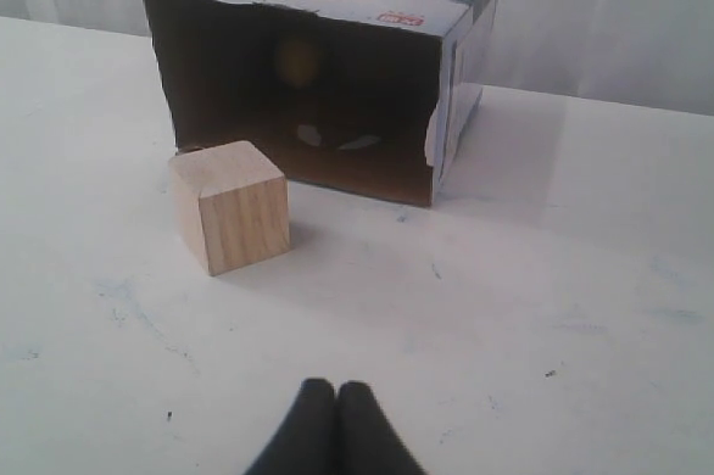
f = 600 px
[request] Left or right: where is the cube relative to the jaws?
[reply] Left
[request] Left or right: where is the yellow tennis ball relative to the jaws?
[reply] Left
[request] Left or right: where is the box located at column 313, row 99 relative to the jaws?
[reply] Left
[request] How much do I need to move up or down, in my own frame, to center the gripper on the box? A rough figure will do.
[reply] Up: 3 centimetres
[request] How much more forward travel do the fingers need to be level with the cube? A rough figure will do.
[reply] 26 centimetres
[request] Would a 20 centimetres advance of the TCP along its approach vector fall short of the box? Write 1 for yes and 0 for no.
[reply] 1
